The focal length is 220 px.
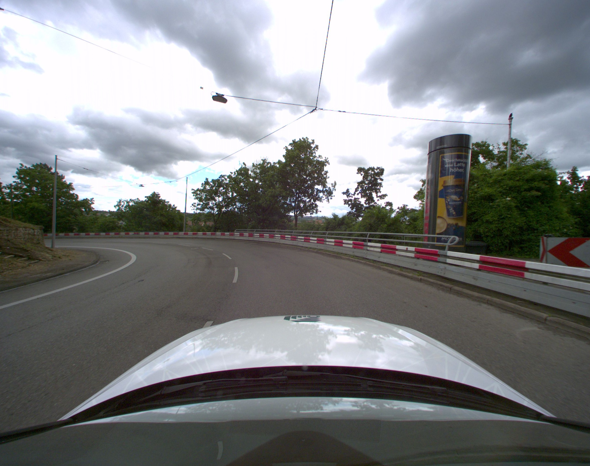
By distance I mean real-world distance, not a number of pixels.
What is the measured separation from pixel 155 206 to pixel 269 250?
39.3m

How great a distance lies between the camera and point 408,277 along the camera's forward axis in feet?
21.3

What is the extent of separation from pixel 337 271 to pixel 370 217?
1002 centimetres

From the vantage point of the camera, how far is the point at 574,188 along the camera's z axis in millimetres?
15473

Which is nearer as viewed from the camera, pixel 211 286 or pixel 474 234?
pixel 211 286

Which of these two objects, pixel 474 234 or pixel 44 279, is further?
pixel 474 234

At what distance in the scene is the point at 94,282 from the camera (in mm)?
7606

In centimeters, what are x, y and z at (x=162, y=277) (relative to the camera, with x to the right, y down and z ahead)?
(-500, 163, 807)

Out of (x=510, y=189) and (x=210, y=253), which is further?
(x=210, y=253)

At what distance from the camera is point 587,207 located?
1260 centimetres

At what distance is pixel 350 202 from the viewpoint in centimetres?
2552

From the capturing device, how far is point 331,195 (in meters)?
25.8

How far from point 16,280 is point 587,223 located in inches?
1019

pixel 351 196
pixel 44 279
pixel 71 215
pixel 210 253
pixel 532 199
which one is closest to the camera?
pixel 44 279

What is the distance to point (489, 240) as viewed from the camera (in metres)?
11.6

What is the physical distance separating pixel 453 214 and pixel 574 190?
15.5 m

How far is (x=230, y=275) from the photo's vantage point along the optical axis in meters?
7.78

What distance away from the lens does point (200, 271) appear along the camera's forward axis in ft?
29.1

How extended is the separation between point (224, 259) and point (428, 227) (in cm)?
1007

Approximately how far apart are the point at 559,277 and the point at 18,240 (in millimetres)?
26776

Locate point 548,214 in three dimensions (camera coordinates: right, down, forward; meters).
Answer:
(12.47, -0.86, 11.06)

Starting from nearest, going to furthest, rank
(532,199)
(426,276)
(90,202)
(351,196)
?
(426,276), (532,199), (351,196), (90,202)

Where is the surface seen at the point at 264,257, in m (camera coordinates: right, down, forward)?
(-1.96, 1.43, 12.58)
